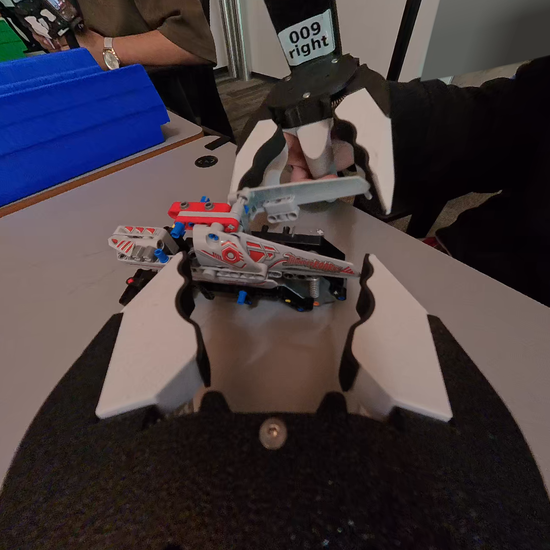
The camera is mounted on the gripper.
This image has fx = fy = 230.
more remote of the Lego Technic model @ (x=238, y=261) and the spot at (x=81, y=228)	spot at (x=81, y=228)
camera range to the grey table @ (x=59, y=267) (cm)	23.5
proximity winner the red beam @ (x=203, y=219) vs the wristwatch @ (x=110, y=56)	red beam
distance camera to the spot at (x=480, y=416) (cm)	5.7
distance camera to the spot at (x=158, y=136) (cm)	38.7
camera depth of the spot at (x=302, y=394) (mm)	158
